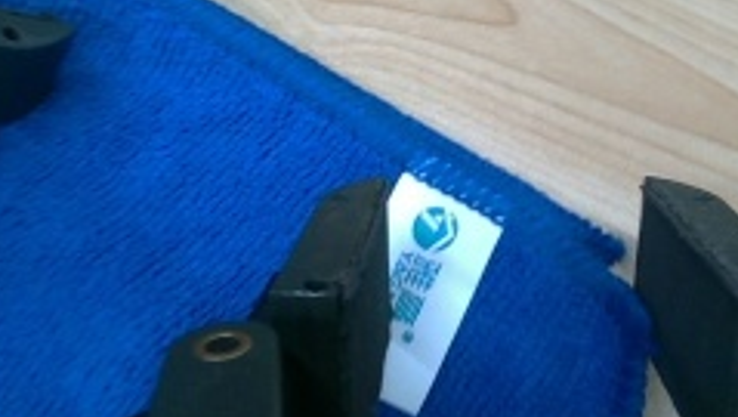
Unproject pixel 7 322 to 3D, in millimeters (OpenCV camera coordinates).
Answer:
(-53, 17, 107)

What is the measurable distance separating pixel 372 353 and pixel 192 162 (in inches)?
1.95

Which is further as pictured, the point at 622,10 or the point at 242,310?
the point at 622,10

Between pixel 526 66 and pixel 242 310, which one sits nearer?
pixel 242 310

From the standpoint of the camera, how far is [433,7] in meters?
0.14

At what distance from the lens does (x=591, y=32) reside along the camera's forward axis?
12.9cm

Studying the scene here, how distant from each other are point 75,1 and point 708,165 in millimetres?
124

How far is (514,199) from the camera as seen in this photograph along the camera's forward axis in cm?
9.8

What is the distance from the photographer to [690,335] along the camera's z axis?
7.6cm

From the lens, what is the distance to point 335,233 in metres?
0.08

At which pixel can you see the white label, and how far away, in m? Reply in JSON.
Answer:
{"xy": [430, 282], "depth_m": 0.095}

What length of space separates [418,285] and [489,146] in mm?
40

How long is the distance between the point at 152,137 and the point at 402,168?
0.04 m

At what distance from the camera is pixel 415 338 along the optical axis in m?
0.09

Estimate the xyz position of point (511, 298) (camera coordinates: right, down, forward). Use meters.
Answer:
(0.020, 0.013, 0.093)

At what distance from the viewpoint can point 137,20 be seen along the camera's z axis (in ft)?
0.43

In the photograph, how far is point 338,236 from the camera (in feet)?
0.27

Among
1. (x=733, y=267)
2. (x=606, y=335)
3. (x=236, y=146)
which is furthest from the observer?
(x=236, y=146)
